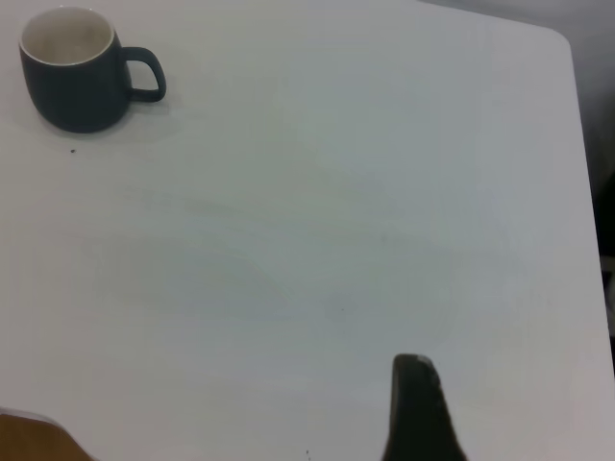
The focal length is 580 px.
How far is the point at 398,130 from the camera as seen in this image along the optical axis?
0.62 metres

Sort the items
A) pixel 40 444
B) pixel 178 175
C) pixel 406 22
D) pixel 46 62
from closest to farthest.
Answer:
pixel 40 444, pixel 46 62, pixel 178 175, pixel 406 22

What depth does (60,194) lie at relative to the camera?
1.771 feet

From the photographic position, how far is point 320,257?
0.54m

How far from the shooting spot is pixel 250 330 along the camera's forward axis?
49.3 centimetres

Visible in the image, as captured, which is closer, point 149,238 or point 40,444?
point 40,444

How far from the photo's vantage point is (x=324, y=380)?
47.9 centimetres

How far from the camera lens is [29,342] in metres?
0.47

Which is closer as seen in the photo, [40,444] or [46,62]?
[40,444]

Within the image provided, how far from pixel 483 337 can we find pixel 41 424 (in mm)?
364

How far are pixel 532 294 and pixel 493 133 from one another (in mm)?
190

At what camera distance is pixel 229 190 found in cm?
56.2

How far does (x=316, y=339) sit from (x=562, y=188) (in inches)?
12.24

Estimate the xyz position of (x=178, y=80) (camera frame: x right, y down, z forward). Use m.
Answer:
(-0.132, -0.166, 0.626)

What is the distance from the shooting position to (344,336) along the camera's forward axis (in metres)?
0.50

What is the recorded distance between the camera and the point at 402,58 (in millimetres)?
680

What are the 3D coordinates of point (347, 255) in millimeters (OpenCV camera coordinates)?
(42, 19, 540)

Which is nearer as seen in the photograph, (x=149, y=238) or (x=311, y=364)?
(x=311, y=364)

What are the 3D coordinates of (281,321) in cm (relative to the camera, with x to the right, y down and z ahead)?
(-1.8, 7.4, 50.1)

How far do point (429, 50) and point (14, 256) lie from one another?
49.6 centimetres

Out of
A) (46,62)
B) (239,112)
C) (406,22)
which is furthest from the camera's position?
(406,22)

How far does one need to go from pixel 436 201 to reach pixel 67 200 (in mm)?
351

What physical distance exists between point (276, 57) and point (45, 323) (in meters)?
0.37
